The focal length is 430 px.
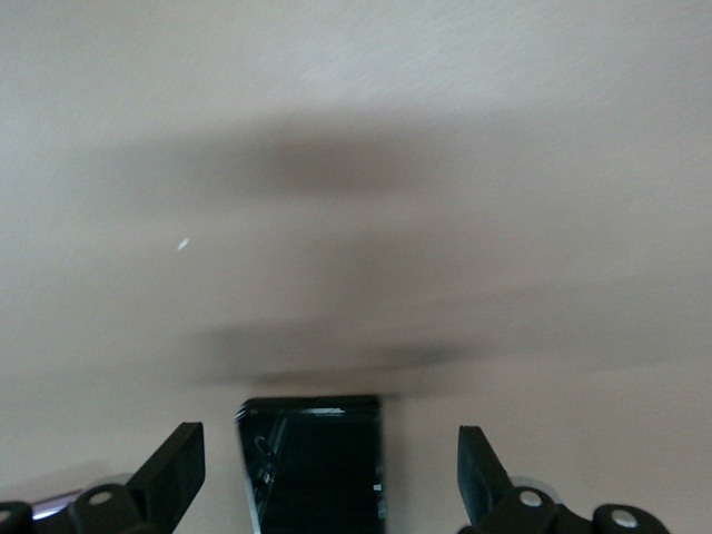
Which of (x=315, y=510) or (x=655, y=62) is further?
(x=315, y=510)

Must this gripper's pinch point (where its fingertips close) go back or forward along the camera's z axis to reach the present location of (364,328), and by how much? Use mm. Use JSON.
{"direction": "forward", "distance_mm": 37}

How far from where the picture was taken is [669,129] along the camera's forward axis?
0.550 ft

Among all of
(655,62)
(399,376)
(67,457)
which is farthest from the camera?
(67,457)

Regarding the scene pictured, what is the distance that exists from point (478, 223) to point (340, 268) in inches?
2.46

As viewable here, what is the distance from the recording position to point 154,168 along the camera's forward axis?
6.97 inches

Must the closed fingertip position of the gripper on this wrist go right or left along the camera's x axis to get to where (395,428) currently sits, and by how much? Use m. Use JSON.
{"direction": "right", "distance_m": 0.029}

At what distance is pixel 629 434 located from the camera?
21.9 centimetres

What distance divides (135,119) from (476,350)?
178 millimetres

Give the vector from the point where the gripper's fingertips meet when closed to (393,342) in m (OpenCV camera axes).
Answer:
(0.026, -0.029, 0.040)

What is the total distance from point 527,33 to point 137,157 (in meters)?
0.159

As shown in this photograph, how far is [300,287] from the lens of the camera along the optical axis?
195mm

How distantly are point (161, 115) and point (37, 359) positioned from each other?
13.9 centimetres

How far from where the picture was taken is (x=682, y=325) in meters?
0.197

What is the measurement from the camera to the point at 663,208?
179 millimetres

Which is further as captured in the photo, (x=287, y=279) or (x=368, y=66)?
(x=287, y=279)

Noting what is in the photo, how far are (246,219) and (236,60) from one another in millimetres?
62

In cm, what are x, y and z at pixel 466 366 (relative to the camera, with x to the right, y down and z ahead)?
(5.2, 4.6, 20.8)

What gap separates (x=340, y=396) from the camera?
8.46 inches

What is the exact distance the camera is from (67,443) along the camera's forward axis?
0.229m

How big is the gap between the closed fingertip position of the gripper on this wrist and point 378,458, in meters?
0.064

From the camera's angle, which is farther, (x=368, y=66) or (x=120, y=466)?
(x=120, y=466)

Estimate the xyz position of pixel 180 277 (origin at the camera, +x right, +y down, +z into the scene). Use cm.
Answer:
(-8.1, 0.3, 19.4)

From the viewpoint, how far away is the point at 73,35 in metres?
0.160

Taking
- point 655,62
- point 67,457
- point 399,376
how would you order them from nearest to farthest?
point 655,62 → point 399,376 → point 67,457

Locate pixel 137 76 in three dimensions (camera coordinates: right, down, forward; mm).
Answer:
(-86, -75, 165)

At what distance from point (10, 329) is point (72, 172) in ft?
0.291
